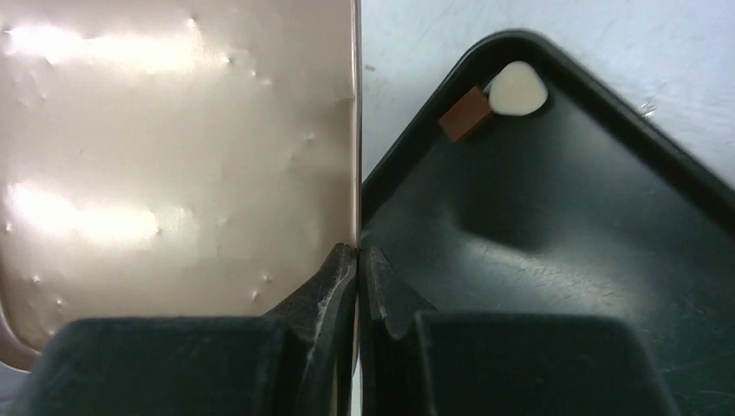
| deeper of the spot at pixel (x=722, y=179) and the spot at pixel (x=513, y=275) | spot at pixel (x=513, y=275) |
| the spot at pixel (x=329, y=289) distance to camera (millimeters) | 96 |
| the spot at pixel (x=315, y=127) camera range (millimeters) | 145 |
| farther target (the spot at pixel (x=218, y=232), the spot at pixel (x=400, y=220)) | spot at pixel (x=400, y=220) |
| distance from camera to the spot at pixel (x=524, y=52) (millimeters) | 228 |
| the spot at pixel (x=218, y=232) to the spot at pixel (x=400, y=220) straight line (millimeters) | 184 |
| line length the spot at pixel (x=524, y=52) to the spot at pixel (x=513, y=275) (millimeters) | 146 |
